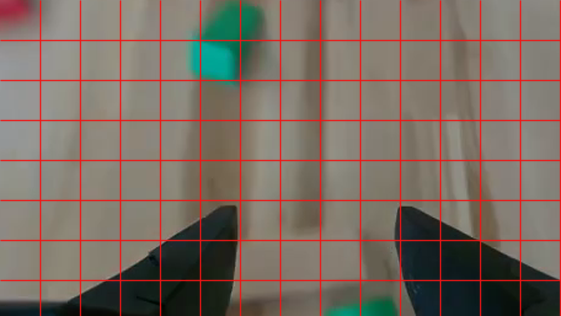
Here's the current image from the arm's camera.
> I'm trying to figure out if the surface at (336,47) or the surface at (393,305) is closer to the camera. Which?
the surface at (393,305)
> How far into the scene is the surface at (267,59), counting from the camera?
about 10.8 inches
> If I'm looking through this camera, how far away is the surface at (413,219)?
about 3.8 inches
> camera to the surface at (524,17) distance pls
about 11.4 inches
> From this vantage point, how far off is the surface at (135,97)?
about 10.3 inches
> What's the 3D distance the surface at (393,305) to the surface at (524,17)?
about 9.2 inches
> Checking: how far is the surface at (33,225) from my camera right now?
about 9.1 inches
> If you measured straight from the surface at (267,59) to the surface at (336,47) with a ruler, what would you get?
about 1.9 inches
